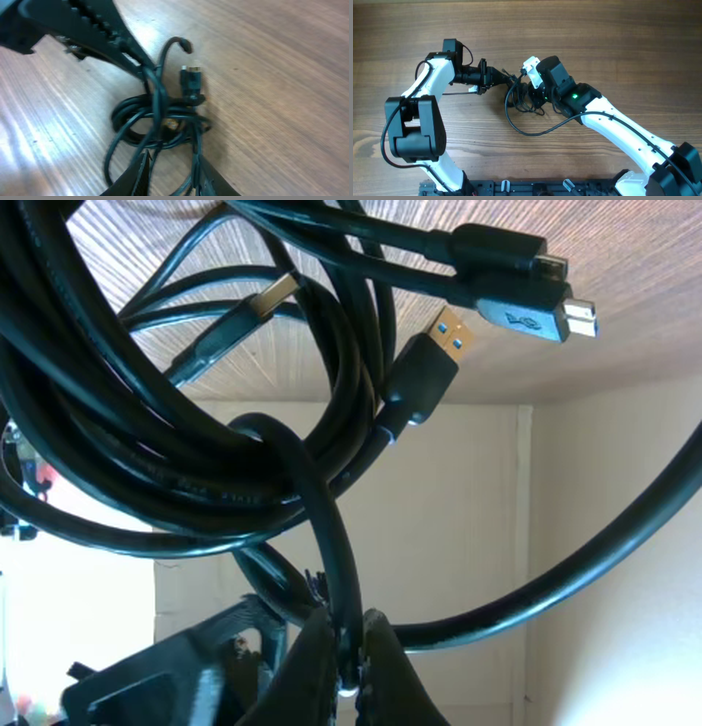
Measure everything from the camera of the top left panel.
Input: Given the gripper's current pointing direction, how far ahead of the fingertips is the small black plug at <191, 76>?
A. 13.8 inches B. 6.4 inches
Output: B
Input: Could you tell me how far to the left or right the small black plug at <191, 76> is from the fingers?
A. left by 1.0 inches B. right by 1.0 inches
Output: B
